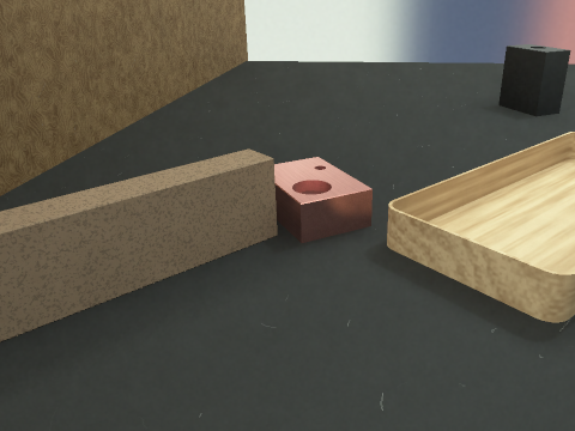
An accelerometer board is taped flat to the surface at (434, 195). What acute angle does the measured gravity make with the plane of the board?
0°
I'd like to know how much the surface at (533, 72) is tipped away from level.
90°
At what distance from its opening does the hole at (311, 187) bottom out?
0.7 centimeters
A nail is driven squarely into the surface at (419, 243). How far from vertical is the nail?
90°
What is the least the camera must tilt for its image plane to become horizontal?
65°
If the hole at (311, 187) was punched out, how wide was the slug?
2.5 centimeters
